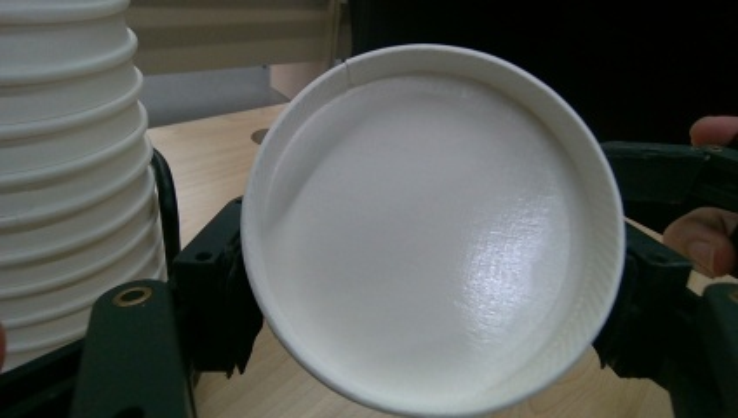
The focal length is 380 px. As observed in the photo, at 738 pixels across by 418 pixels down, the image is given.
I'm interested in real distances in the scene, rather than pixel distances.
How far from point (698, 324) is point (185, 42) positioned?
1.746 metres

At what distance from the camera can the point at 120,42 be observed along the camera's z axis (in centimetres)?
12.2

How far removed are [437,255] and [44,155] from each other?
0.375ft

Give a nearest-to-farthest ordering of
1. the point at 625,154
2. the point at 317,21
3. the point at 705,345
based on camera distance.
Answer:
the point at 705,345 < the point at 625,154 < the point at 317,21

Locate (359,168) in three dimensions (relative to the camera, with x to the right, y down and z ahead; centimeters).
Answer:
(-0.2, -1.0, 9.0)

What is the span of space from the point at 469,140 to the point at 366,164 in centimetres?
2.6

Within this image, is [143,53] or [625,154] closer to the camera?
[625,154]

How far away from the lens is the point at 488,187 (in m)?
0.091

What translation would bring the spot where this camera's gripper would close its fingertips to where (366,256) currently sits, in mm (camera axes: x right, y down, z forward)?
(-10, 4, -26)

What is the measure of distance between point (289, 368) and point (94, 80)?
0.186 metres

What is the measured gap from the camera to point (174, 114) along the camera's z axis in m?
1.972

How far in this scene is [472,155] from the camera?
0.092m

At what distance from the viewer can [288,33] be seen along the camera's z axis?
68.86 inches

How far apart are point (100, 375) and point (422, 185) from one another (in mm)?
70

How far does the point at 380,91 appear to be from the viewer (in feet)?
0.299

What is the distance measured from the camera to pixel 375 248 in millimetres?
88

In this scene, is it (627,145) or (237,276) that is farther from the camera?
(627,145)

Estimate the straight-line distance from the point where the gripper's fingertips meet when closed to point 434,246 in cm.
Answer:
2.6

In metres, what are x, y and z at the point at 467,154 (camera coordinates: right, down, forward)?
(0.024, -0.013, 0.092)

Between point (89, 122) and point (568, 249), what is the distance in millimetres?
138

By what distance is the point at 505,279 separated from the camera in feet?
0.279

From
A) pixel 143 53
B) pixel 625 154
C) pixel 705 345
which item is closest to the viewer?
pixel 705 345

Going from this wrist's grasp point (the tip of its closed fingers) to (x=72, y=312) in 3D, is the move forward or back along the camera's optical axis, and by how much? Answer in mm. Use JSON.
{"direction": "forward", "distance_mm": 25}

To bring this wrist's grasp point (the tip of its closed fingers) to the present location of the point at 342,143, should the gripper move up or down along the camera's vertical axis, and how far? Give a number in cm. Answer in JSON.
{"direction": "up", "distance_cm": 2.3}

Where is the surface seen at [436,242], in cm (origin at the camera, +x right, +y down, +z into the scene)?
(1.6, 0.8, 8.8)

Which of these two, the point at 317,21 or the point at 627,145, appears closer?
the point at 627,145

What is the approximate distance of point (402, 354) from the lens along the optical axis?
0.080 meters
